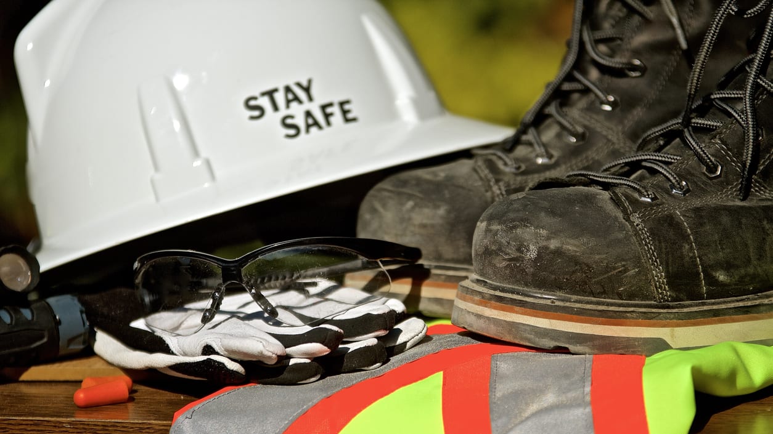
| the safety glasses located at [266, 281] distance from the black eyeglass frame located at [237, 264] | 0.03 metres |
| viewer distance to the safety glasses | 0.57 metres |
| the orange earplug located at [102, 394] distance from viewpoint | 0.53 metres |
| direct distance the work glove located at [254, 336]–the orange earplug located at [102, 394] | 0.09 metres |
| the orange earplug located at [102, 394] vs the black eyeglass frame bigger | the black eyeglass frame |
| the safety glasses end-to-end length | 0.15 metres |
| lens-to-black eyeglass frame distance | 0.54 metres |
